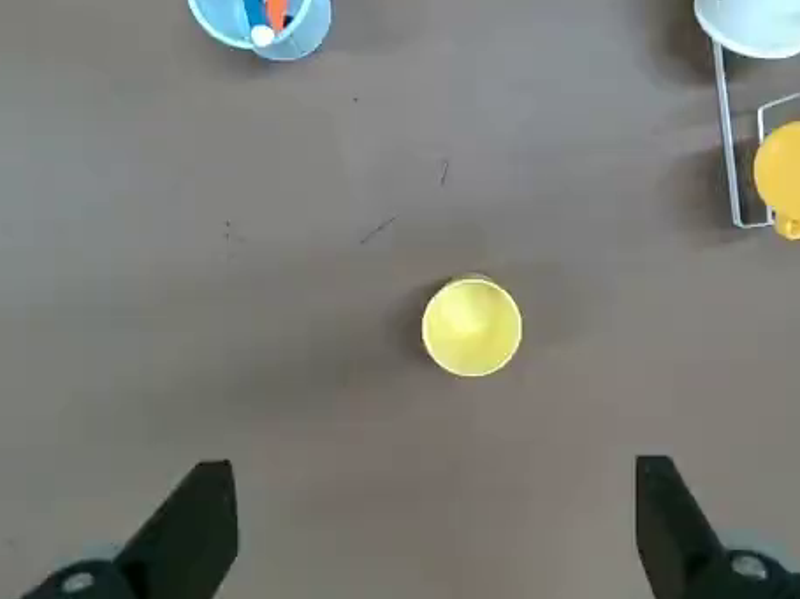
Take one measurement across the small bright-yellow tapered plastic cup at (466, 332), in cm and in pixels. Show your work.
Actual size ≈ 7.8 cm
Edge pixels: (437, 362), (506, 292)
Apparent size = √((506 - 437)² + (362 - 292)²) = 98 px
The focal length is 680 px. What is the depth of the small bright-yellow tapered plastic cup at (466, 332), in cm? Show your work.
Depth = focal length · actual size / apparent size = 680 · 7.8 / 98 = 54.1 cm
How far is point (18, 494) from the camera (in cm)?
61.2
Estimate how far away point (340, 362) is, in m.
0.603
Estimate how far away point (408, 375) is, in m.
0.605
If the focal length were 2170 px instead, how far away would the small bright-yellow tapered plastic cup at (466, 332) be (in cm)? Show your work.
Depth = focal length · actual size / apparent size = 2170 · 7.8 / 98 = 172.7 cm
